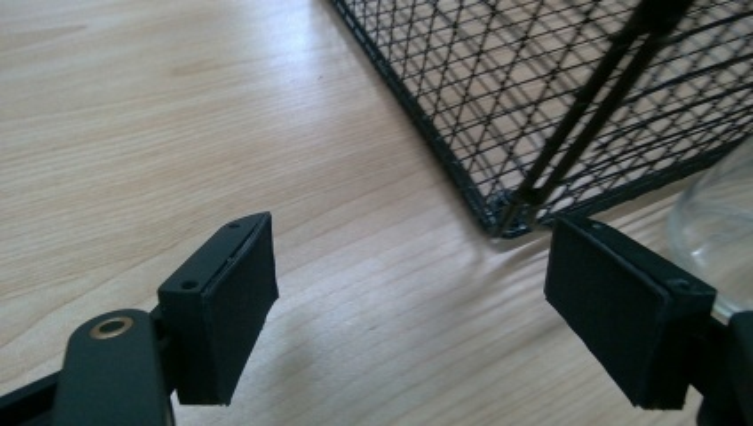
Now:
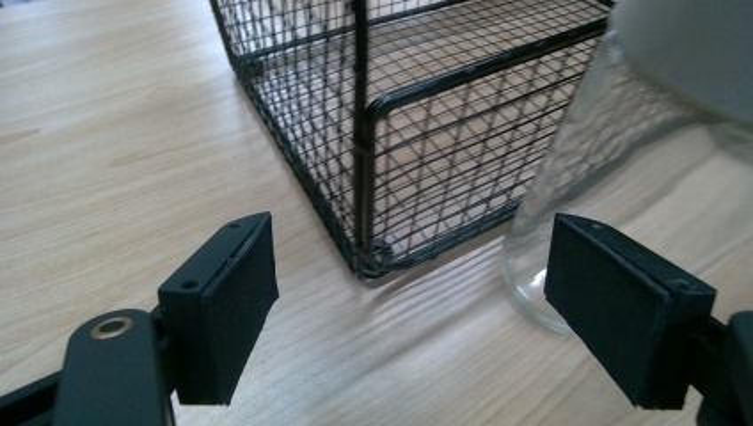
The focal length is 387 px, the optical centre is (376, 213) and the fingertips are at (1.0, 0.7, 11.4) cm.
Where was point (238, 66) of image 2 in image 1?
out of view
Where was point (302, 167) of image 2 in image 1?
[408, 95]
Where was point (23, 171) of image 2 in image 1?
[69, 72]
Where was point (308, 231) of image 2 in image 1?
[418, 173]
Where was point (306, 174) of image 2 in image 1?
[413, 104]
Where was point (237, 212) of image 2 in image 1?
[325, 142]
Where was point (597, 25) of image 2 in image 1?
out of view
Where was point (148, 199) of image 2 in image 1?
[218, 117]
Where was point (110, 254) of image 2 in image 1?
[175, 179]
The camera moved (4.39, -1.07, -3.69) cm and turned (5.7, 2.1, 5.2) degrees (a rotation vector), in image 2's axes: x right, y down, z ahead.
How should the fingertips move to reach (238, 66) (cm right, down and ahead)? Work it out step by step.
Same point in image 1: out of view, so can't triangulate
Estimated depth ≈ 26.8 cm
Right of the camera = (x - centre x) × depth / focal length = (238 - 376) × 26.8 / 387 = -9.6 cm
Down from the camera = (y - centre y) × depth / focal length = (66 - 213) × 26.8 / 387 = -10.2 cm
Offset = (right, down, depth) - fingertips = (-9.6, -10.2, 26.8) - (1.0, 0.7, 11.4) = (-10.6, -10.9, 15.4) cm
Is that point where the fingertips would close? no
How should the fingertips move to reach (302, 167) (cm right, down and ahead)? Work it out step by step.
Same point in image 1: (408, 95)
Lens distortion: small
Without the rotation = (408, 95) rotated by (-5.7, -2.1, -5.2) degrees = (384, 134)
Disparity in x = 384 - 302 = 82 px
Pixels from centre = 384 - 376 = 8 px
Depth = (focal length × move right - pixels from centre × move ahead) / disparity = (387 × 4.39 - 8 × (-3.69)) / 82 = (1698.93 - (-29.52)) / 82 = 1728.45 / 82 = 21.1 cm
Right of the camera = (x - centre x) × depth / focal length = (302 - 376) × 21.1 / 387 = -4.0 cm
Down from the camera = (y - centre y) × depth / focal length = (167 - 213) × 21.1 / 387 = -2.5 cm
Offset = (right, down, depth) - fingertips = (-4.0, -2.5, 21.1) - (1.0, 0.7, 11.4) = (-5.0, -3.2, 9.7) cm
Is that point where the fingertips would close? no
